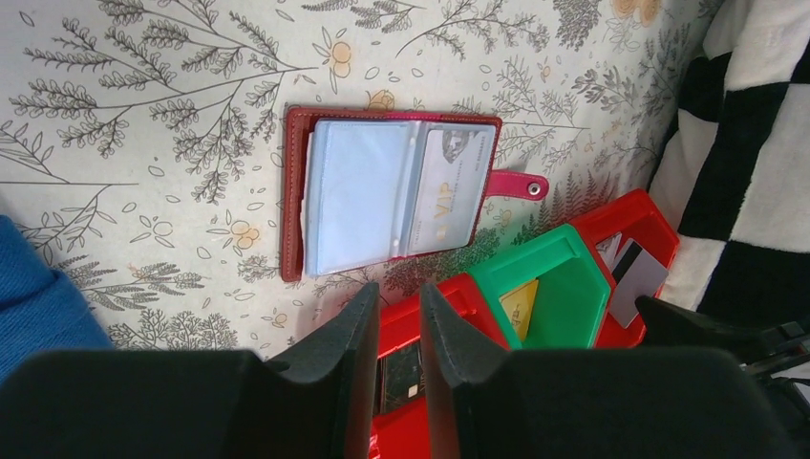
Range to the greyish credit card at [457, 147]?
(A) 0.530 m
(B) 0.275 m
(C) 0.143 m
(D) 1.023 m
B
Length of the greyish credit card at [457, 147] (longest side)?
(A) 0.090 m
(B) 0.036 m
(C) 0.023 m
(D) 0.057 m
A
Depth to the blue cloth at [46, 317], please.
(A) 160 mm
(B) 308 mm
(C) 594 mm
A
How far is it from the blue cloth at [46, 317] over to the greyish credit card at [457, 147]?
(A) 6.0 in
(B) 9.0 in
B
